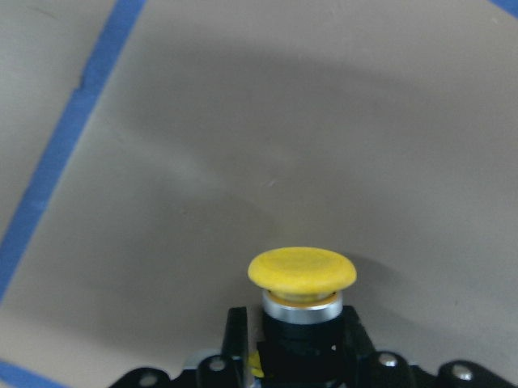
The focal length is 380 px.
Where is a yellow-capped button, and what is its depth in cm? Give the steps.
Pixel: (304, 274)
Endpoints: (248, 274), (355, 274)
Apparent size = 355 − 248 = 107 px
True size ≈ 3.9 cm
Distance = focal length × true size ÷ apparent size = 380 × 3.9 ÷ 107 = 13.9 cm
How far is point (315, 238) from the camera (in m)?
0.17
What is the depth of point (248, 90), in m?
0.16
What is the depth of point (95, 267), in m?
0.16
